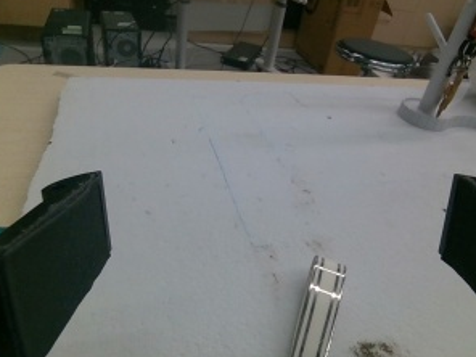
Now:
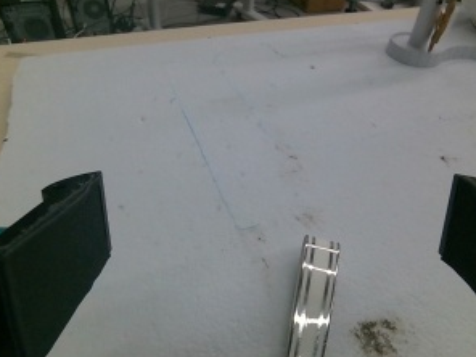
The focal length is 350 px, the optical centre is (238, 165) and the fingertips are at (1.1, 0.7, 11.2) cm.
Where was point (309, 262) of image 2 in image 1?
[317, 282]
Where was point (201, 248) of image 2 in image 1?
[218, 257]
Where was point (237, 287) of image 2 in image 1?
[247, 295]
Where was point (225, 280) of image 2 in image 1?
[238, 288]
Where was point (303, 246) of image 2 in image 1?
[311, 267]
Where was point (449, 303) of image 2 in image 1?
[444, 337]
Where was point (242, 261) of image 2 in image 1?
[253, 273]
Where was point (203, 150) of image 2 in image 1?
[225, 174]
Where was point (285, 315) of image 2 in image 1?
[290, 326]
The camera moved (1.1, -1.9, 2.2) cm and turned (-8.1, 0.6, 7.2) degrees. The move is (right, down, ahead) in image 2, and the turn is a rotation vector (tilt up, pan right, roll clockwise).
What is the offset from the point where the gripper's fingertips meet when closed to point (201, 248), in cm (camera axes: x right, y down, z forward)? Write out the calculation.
Match in image 1: (218, 257)
Lens distortion: small
Without the rotation = (218, 257) rotated by (8.1, -0.6, -7.2) degrees = (223, 208)
Disparity in y = 208 - 248 = -40 px
Pixels from centre = 208 - 165 = 43 px
Depth = (focal length * move down - pixels from centre * move ahead) / disparity = (350 * (-1.9) - 43 * 2.2) / (-40) = (-665 - 94.6) / (-40) = -759.6 / (-40) = 19.0 cm
Right of the camera = (x - centre x) * depth / focal length = (201 - 238) * 19.0 / 350 = -2.0 cm
Down from the camera = (y - centre y) * depth / focal length = (248 - 165) * 19.0 / 350 = 4.5 cm
Offset = (right, down, depth) - fingertips = (-2.0, 4.5, 19.0) - (1.1, 0.7, 11.2) = (-3.1, 3.8, 7.8) cm
Between the fingers? no
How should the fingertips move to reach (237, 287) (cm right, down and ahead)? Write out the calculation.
Match in image 1: (247, 295)
Lens distortion: small
Without the rotation = (247, 295) rotated by (8.1, -0.6, -7.2) degrees = (256, 239)
Disparity in y = 239 - 287 = -48 px
Pixels from centre = 239 - 165 = 74 px
Depth = (focal length * move down - pixels from centre * move ahead) / disparity = (350 * (-1.9) - 74 * 2.2) / (-48) = (-665 - 162.8) / (-48) = -827.8 / (-48) = 17.2 cm
Right of the camera = (x - centre x) * depth / focal length = (237 - 238) * 17.2 / 350 = 0.0 cm
Down from the camera = (y - centre y) * depth / focal length = (287 - 165) * 17.2 / 350 = 6.0 cm
Offset = (right, down, depth) - fingertips = (0.0, 6.0, 17.2) - (1.1, 0.7, 11.2) = (-1.1, 5.3, 6.0) cm
Between the fingers? no
